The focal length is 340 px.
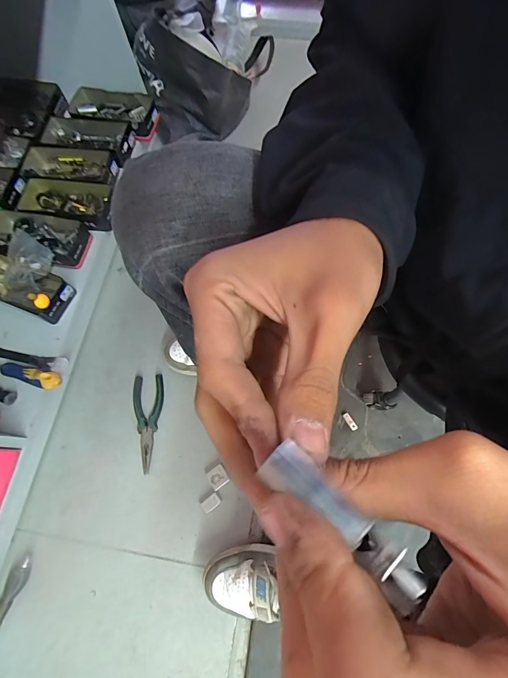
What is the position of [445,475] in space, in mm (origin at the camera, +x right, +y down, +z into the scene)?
(58, 41, 99)

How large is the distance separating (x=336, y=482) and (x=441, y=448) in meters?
0.036

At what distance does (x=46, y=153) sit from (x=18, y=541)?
838mm

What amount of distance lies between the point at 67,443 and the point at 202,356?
0.713 meters

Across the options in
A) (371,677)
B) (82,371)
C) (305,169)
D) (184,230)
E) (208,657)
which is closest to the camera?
(371,677)

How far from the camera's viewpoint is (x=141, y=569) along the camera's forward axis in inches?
24.41

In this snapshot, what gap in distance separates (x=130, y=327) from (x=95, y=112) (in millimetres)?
589

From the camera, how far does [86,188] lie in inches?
31.87

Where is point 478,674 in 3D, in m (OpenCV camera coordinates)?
(0.040, 0.060, 0.057)

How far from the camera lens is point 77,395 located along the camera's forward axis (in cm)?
73.7

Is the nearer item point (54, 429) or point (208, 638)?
point (208, 638)

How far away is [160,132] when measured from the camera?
96.1cm

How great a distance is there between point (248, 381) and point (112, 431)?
672 mm

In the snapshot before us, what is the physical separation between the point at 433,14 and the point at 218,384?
23.7cm

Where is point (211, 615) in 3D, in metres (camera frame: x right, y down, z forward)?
(-0.074, 0.487, 0.589)

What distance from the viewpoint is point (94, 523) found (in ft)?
2.132

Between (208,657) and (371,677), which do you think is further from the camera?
(208,657)

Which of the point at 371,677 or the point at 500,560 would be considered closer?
the point at 371,677

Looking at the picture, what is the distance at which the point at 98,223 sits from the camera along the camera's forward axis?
30.48 inches

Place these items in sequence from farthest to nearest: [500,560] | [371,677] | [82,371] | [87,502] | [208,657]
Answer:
[82,371] > [87,502] > [208,657] > [500,560] > [371,677]

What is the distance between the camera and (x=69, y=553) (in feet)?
2.085

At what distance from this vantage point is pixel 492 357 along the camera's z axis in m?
0.225

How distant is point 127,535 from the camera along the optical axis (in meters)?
0.640
